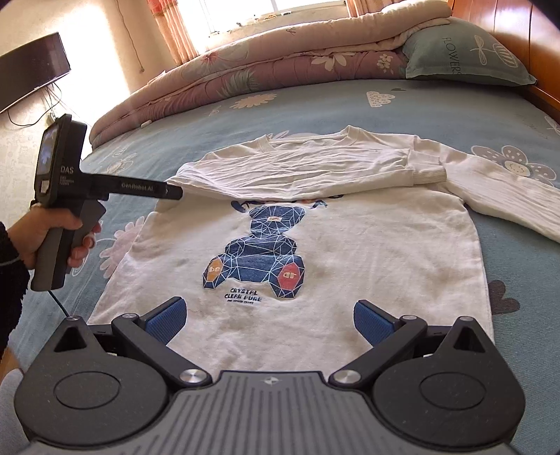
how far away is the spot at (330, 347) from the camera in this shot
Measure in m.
~0.180 metres
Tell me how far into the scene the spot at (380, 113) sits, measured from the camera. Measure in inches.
~17.8 inches
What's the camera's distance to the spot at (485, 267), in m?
~0.175 metres
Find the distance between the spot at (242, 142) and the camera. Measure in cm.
~51.0 centimetres
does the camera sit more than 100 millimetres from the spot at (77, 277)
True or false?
true
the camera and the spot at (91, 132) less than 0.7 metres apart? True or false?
false
